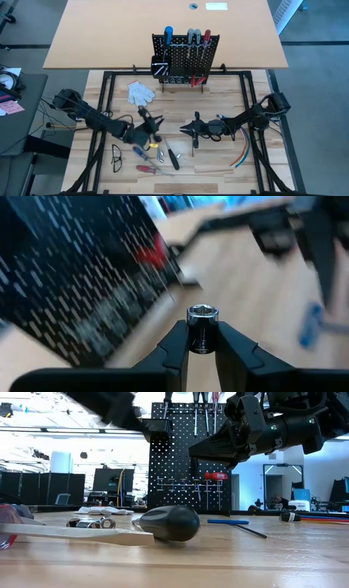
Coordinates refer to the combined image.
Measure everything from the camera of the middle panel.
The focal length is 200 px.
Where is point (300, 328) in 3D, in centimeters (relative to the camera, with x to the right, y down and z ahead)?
(18.0, 5.0, 28.0)

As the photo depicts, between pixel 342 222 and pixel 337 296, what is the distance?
0.167m

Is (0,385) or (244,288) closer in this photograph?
(244,288)

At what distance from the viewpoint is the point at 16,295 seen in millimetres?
282

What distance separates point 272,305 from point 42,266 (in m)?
0.366

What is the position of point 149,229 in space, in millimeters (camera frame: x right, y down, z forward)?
(-50, -131, 411)

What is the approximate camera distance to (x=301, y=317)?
292mm

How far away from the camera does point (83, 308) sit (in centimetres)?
33.8

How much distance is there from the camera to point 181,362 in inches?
2.44

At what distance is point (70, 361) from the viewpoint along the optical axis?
33.4cm

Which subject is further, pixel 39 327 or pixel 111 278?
pixel 111 278

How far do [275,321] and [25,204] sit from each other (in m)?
0.403

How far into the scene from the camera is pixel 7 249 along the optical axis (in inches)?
10.86

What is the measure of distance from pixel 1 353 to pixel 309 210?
94.4 cm

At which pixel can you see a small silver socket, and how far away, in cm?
[202, 326], 9.4 cm

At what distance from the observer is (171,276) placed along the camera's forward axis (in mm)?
454

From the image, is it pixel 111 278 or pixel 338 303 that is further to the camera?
pixel 111 278

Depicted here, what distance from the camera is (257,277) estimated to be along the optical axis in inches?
15.99
